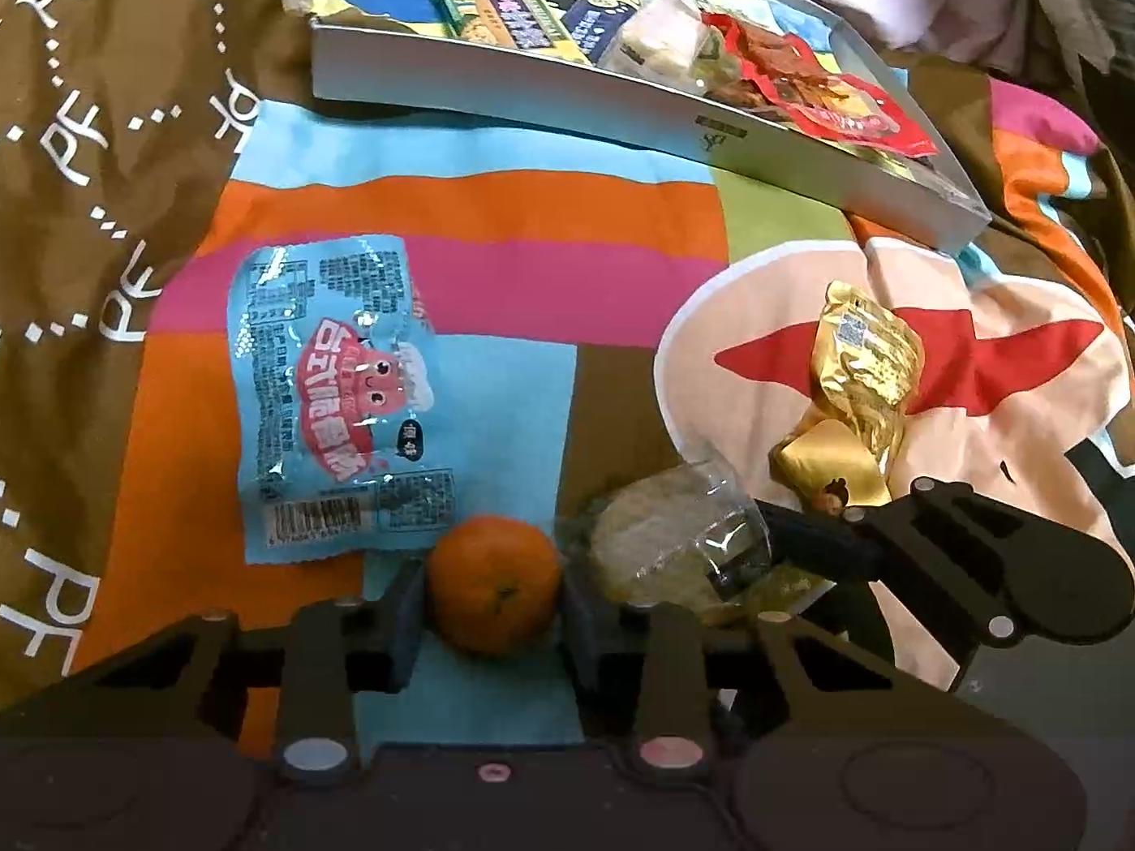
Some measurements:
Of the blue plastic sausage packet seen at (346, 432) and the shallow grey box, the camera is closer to the blue plastic sausage packet.
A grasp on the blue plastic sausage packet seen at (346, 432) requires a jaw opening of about 5.8 centimetres.
